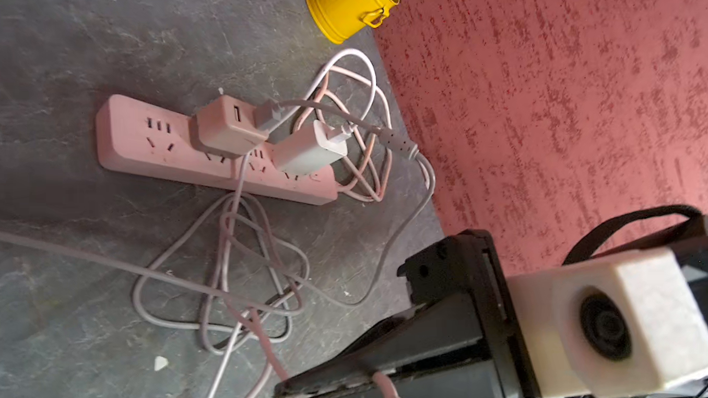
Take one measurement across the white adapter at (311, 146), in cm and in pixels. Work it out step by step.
Actual size ≈ 4.1 cm
Endpoints: (301, 128), (323, 166)
Apparent size = √((323 − 301)² + (166 − 128)²) = 44 px
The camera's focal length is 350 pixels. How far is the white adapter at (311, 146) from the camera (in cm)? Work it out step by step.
Distance from the camera = focal length × actual size / apparent size = 350 × 4.1 / 44 = 32.6 cm
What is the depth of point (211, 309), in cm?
28.4
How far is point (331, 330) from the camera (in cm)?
39.5
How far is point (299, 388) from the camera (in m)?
0.124
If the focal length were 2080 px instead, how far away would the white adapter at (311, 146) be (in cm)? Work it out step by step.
Distance from the camera = focal length × actual size / apparent size = 2080 × 4.1 / 44 = 193.8 cm
